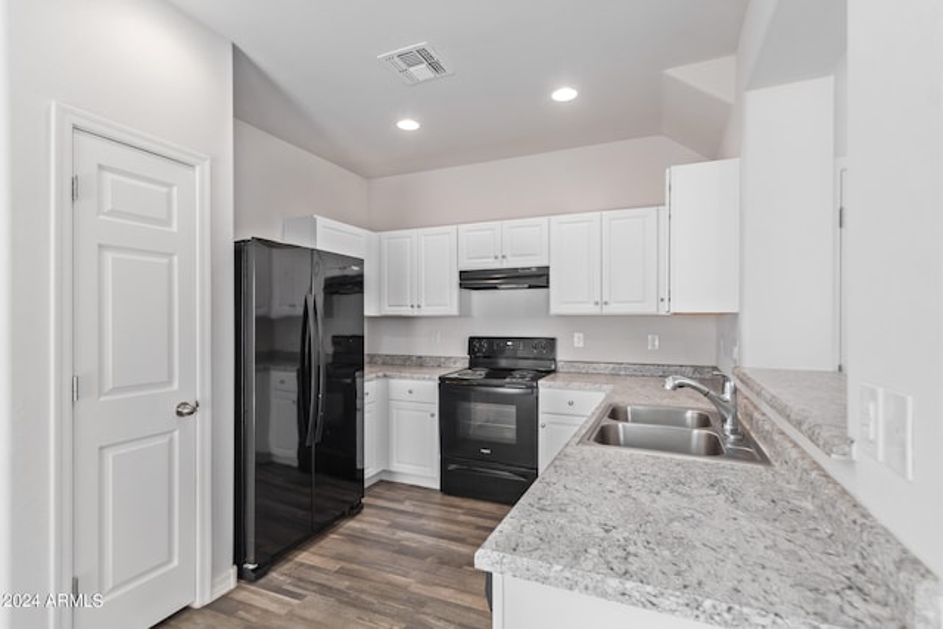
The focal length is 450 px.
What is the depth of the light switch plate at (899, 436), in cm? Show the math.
Opposite edges: (898, 393), (898, 474)
Real size: about 12.0 cm
Size in pixels = 474 - 393 = 81 px
Distance = focal length * real size / size in pixels = 450 * 12.0 / 81 = 66.7 cm
